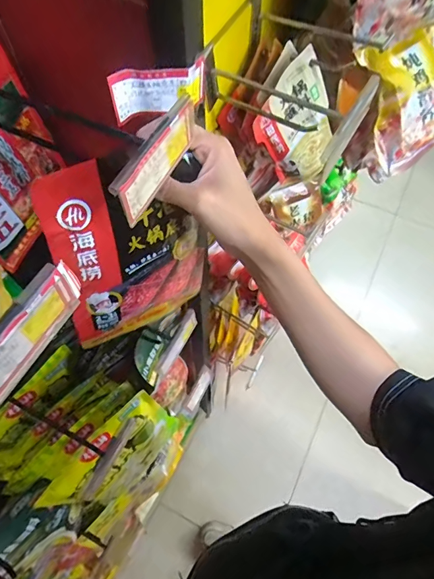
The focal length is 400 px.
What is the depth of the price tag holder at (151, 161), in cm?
29.1
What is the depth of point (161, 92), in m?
0.316
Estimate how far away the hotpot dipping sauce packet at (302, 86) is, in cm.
51.7
